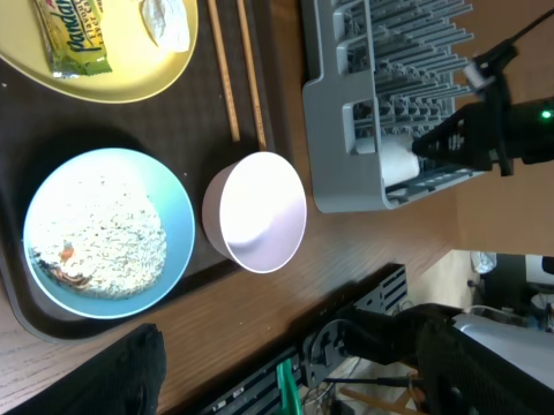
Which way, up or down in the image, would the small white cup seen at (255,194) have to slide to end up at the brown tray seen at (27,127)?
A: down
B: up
B: up
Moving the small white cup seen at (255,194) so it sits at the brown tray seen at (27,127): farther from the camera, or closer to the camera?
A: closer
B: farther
A: closer
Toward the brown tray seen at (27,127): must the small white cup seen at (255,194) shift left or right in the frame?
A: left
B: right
A: left
